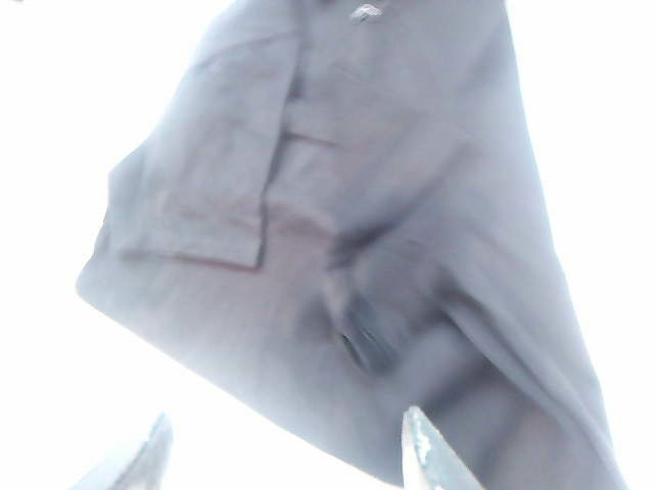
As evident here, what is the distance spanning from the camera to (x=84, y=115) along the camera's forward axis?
53.8cm

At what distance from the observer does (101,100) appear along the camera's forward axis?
0.527 metres

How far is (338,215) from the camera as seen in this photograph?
12.56 inches

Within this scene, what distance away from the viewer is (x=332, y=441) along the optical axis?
30.0 centimetres

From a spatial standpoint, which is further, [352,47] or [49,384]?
[49,384]

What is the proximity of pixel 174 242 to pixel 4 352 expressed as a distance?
0.925 feet

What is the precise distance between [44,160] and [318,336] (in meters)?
0.450

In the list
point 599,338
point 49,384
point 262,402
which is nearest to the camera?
point 599,338

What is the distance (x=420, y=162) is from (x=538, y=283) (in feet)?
0.345

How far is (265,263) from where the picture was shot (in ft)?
1.151

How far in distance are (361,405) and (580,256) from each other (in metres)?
0.156

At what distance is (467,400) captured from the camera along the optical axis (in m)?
0.265

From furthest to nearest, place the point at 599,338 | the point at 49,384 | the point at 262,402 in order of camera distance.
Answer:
the point at 49,384 → the point at 262,402 → the point at 599,338

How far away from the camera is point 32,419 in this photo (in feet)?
1.566

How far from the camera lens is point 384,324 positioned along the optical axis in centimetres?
29.4

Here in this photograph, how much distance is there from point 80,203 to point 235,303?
0.867 ft

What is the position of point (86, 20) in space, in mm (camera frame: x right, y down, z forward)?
(-307, -278, 581)

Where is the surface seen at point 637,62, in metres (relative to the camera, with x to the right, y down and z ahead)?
(0.168, -0.100, 0.256)

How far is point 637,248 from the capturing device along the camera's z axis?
24.1 centimetres

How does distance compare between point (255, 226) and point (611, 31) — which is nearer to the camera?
point (611, 31)

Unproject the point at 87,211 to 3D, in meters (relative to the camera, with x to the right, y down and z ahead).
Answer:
(-0.262, -0.034, 0.498)

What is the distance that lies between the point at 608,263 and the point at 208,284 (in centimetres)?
28.1

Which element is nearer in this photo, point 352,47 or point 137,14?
point 352,47
